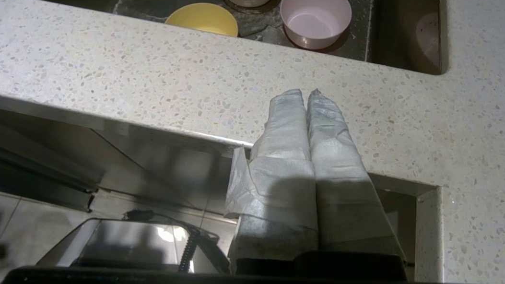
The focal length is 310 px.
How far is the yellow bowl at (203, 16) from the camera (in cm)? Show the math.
True size ~ 10.8 cm
Edges: (174, 11), (236, 22)
Size in the image = sqrt((236 - 174)**2 + (22 - 11)**2) = 63 px
Distance = focal length * true size / size in the image = 310 * 10.8 / 63 = 53.1 cm
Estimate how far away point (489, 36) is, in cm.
29.0
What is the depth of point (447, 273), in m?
0.208
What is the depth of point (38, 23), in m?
0.278
